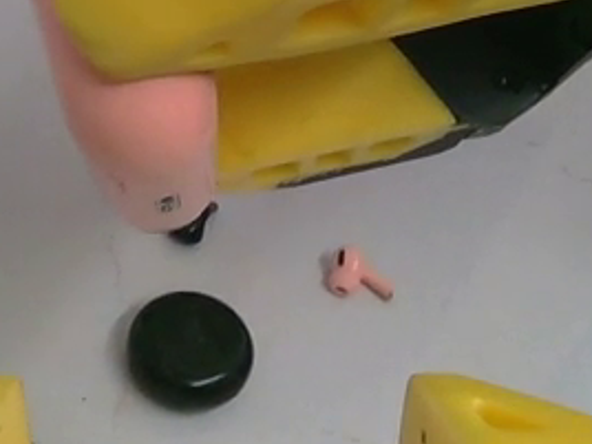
Q: Is the flat black round disc less than 9 centimetres wide? Write 1 for yes and 0 for no.
A: 1
Q: Looking at the picture, is the case at x=120, y=98 down or up from the flat black round disc? Just say which.
A: Up.
Q: Does sliding the flat black round disc across to the case at x=120, y=98 bring it closer to the camera or take it farther from the camera?
A: Closer.
Q: Does the flat black round disc need moving right or left to be centred horizontally in the frame?
A: Right.
